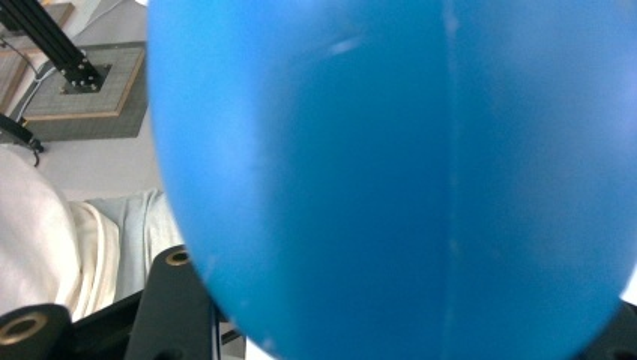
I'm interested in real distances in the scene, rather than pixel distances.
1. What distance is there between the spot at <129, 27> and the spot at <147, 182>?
99.3 centimetres
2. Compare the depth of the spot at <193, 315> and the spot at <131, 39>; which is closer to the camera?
the spot at <193, 315>
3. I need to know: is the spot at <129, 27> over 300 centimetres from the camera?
no
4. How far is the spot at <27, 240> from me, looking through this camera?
33.5 centimetres
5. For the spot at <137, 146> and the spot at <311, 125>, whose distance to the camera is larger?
the spot at <137, 146>
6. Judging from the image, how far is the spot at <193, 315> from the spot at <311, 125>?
4.7 centimetres
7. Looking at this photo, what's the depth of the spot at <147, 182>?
114.6 centimetres
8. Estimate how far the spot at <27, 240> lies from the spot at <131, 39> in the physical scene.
158.7 centimetres
